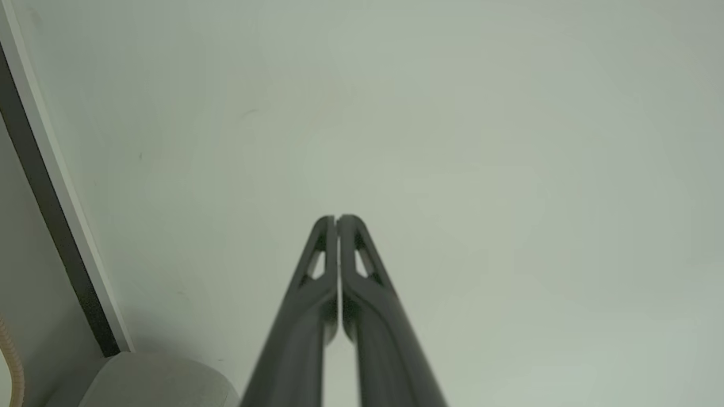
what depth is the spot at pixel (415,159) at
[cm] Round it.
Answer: Around 61 cm.
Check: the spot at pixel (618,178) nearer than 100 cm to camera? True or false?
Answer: True.
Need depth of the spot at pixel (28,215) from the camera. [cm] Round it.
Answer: Around 59 cm.
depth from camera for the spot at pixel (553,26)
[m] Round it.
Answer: Around 0.53 m.
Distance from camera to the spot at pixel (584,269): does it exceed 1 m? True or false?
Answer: False.
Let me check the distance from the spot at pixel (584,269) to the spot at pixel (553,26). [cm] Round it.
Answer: Around 44 cm.
